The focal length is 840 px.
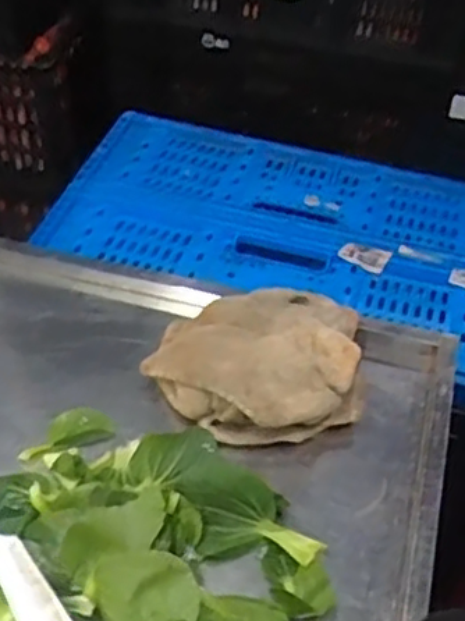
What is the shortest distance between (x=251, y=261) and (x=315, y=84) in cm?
51.3

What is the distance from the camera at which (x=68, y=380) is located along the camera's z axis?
2.660ft

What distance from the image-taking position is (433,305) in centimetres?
101.1

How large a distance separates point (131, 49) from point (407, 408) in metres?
0.911

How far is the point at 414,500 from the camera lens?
724mm

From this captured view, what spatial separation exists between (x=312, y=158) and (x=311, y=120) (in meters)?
0.293

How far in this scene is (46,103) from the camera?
1.570m

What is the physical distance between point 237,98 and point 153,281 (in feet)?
2.276

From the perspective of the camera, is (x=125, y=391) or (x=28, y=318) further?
(x=28, y=318)

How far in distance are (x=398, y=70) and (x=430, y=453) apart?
2.736 ft

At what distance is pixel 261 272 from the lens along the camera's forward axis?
1030mm

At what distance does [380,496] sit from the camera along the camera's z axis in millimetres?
724

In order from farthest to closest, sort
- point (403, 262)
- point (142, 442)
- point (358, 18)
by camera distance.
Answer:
point (358, 18), point (403, 262), point (142, 442)

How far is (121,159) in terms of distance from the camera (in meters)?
1.164

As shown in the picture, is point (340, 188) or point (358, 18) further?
point (358, 18)

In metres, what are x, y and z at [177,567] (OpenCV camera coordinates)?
(-0.041, 0.194, 0.623)

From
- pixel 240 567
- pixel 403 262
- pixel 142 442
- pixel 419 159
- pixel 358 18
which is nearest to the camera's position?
pixel 240 567

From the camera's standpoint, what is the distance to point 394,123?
4.882 ft

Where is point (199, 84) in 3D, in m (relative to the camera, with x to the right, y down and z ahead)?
(-0.055, -0.387, 1.479)

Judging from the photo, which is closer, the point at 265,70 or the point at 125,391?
the point at 125,391

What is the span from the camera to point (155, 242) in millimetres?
1058

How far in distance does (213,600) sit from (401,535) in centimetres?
17.5

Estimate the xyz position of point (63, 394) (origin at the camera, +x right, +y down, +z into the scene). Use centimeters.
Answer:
(-16.0, 8.1, 79.9)
